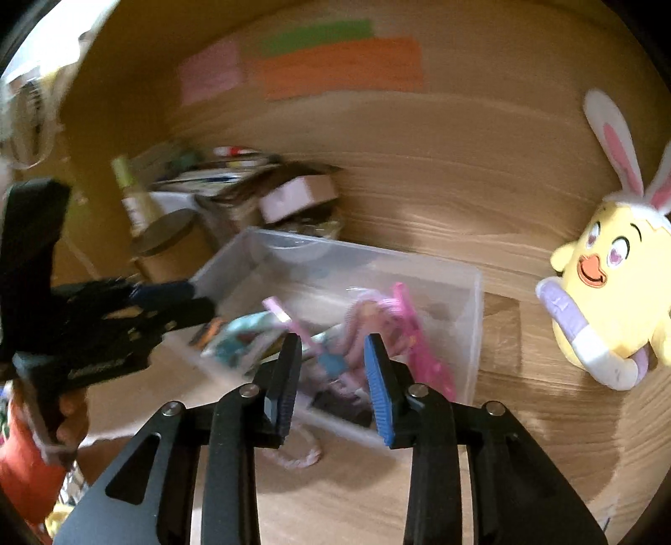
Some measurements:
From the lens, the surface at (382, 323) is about 0.22 metres away.
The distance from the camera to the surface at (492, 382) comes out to 0.19 metres.
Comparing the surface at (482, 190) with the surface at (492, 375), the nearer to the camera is the surface at (492, 375).
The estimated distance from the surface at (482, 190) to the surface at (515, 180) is 0.04 metres.
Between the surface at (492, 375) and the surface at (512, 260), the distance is 0.17 metres.
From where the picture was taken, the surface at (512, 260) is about 0.28 metres away.
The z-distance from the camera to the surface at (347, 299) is 0.29 metres.
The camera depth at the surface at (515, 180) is 0.22 metres.
